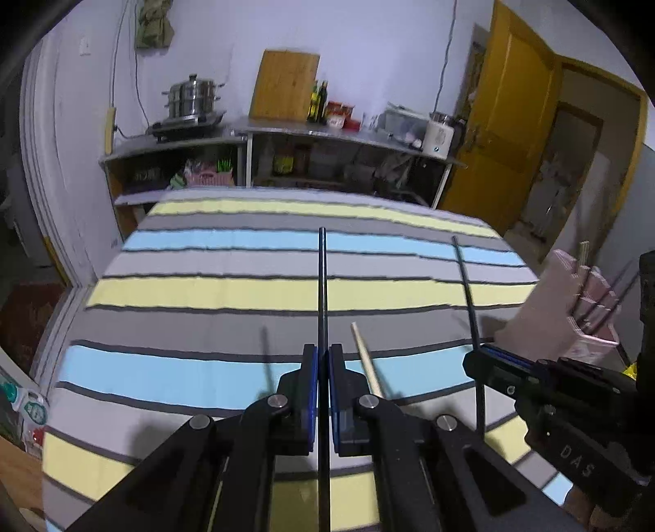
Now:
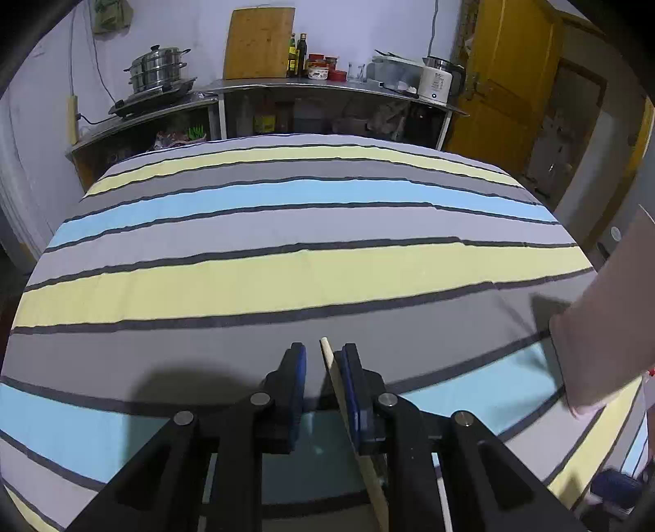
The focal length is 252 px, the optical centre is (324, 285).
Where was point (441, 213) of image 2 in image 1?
[423, 261]
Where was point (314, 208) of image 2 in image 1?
[340, 254]
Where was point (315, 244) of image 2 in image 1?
[341, 276]
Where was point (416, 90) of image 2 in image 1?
[421, 143]
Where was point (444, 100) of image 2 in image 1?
[445, 154]
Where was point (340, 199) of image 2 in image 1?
[356, 249]
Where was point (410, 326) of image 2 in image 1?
[395, 324]
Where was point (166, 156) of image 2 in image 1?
[222, 194]
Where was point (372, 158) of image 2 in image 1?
[379, 217]
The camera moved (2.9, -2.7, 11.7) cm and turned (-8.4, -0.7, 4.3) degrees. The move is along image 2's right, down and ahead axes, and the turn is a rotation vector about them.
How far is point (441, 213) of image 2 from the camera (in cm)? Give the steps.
In image 1: (423, 261)
Lens distortion: too large to triangulate
Depth ≈ 22.2 cm
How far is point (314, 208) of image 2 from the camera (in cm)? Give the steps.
In image 1: (340, 254)
Lens distortion: small
Corrected for the turn = (340, 254) rotated by (8.4, 0.7, -4.3) degrees = (340, 214)
Disparity in x = 340 - 314 = 26 px
Pixels from centre = 340 - 324 = 16 px
Depth = (focal length * move right - pixels from centre * move ahead) / disparity = (252 * 2.9 - 16 * 11.7) / 26 = (730.8 - 187.2) / 26 = 543.6 / 26 = 20.9 cm
